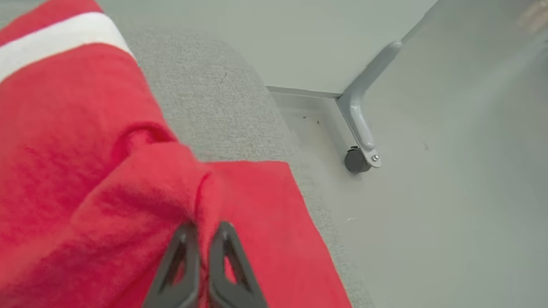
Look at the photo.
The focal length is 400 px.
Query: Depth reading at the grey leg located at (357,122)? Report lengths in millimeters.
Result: 989
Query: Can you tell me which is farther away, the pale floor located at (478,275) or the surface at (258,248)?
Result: pale floor located at (478,275)
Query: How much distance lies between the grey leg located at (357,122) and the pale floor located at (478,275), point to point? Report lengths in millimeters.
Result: 430
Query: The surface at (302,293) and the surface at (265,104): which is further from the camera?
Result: surface at (265,104)
